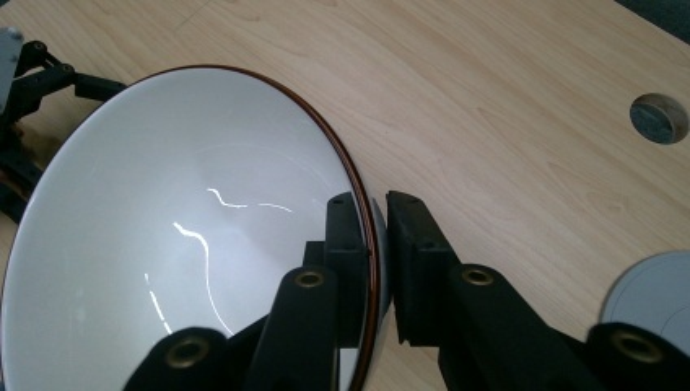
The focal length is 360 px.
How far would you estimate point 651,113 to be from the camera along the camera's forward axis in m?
0.323

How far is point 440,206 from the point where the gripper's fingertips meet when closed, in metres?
0.195

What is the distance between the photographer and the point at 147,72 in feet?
1.082

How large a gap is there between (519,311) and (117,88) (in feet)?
1.131

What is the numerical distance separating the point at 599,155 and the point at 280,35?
310 mm

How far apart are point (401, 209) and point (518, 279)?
22.7 centimetres

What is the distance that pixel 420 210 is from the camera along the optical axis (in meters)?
0.096

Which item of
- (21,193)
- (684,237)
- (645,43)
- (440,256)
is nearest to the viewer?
(440,256)

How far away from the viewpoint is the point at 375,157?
305 millimetres

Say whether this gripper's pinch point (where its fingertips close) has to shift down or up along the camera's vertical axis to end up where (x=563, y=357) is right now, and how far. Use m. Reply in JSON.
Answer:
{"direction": "down", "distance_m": 0.017}

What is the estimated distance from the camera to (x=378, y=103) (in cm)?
31.9

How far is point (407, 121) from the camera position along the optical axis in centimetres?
31.4

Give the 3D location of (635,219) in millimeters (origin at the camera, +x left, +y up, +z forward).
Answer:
(-241, -20, 291)

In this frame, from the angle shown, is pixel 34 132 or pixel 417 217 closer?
pixel 417 217

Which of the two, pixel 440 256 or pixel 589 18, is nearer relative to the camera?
pixel 440 256

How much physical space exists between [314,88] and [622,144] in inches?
10.92

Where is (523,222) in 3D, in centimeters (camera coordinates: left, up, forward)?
(-14.7, -2.2, 29.0)

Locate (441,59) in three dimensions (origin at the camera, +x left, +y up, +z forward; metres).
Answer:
(-0.092, 0.127, 0.332)

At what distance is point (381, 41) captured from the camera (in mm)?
337

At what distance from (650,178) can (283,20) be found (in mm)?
360

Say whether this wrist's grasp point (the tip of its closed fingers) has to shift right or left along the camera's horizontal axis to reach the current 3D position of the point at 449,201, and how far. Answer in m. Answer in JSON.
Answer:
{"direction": "right", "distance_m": 0.079}

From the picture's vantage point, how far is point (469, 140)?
309mm

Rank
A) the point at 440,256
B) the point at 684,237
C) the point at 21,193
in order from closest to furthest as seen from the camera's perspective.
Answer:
the point at 440,256 < the point at 21,193 < the point at 684,237

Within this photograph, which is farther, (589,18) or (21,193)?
(589,18)

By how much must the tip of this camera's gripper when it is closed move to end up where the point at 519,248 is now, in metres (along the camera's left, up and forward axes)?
(-0.133, -0.036, 0.172)

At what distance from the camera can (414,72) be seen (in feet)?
1.076

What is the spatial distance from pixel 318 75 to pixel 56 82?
206 mm
